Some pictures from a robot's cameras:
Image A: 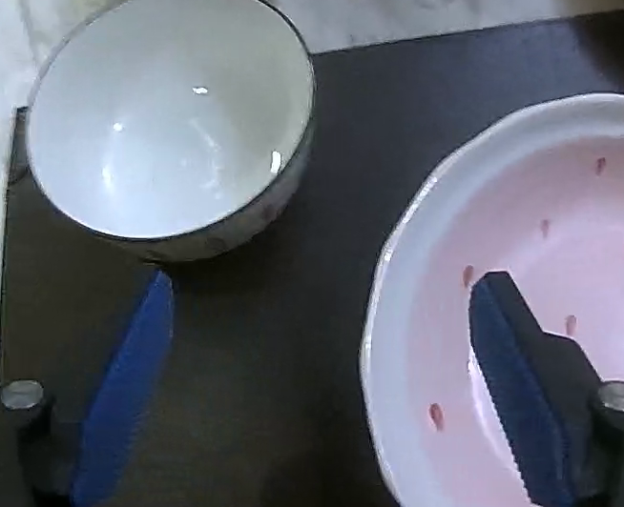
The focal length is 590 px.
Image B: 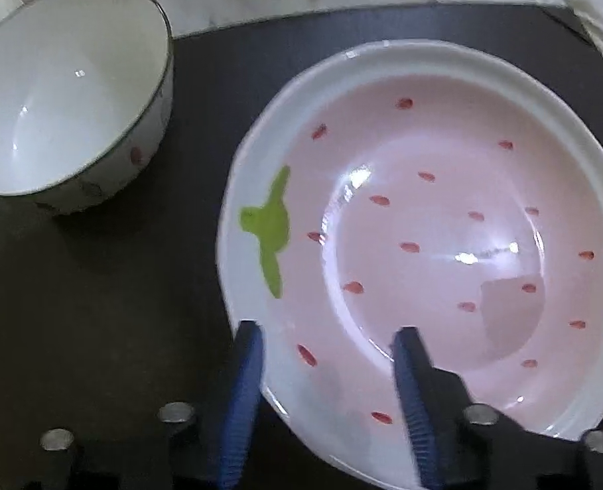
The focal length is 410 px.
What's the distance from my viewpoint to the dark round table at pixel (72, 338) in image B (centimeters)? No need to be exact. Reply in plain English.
17 centimetres or so.

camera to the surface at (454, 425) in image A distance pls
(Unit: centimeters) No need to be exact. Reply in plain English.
Its depth is about 19 centimetres.

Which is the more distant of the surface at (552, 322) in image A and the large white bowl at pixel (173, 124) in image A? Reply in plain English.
It's the large white bowl at pixel (173, 124) in image A.

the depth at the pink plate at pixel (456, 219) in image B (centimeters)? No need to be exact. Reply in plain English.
Approximately 18 centimetres.

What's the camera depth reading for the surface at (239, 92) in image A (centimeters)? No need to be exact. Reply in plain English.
It's roughly 24 centimetres from the lens.

